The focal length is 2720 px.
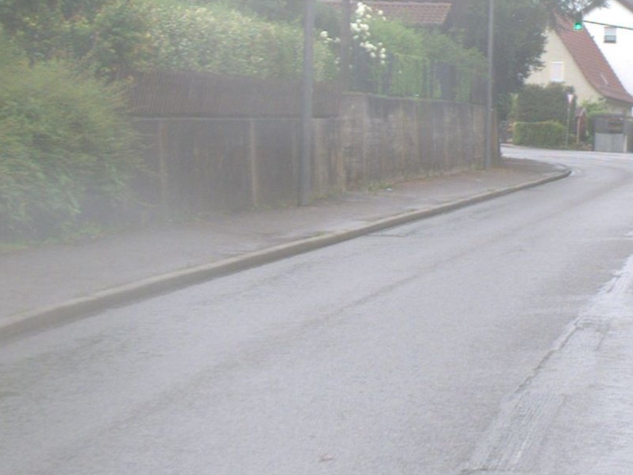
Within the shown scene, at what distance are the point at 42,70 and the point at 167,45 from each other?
1.87 meters

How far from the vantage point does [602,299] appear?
2357 cm

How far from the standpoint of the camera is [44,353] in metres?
17.6

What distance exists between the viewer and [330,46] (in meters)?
43.9

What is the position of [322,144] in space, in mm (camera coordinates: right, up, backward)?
(88, 1433, -42575)

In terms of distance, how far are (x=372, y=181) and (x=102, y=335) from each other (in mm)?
31154

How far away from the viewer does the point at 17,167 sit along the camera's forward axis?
2619 cm

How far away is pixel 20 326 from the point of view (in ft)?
61.9

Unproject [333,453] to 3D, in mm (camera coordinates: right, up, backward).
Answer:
(83, -993, -12640)

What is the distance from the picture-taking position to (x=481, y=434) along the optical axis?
13505 millimetres

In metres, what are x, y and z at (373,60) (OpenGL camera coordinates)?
(1.06, 3.27, -50.53)

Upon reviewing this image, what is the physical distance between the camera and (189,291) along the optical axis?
76.0 ft

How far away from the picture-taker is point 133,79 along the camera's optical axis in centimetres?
3089

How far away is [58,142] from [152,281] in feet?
13.9

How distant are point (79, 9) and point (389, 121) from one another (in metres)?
18.8

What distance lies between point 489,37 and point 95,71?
42.2 meters

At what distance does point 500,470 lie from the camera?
1221 centimetres
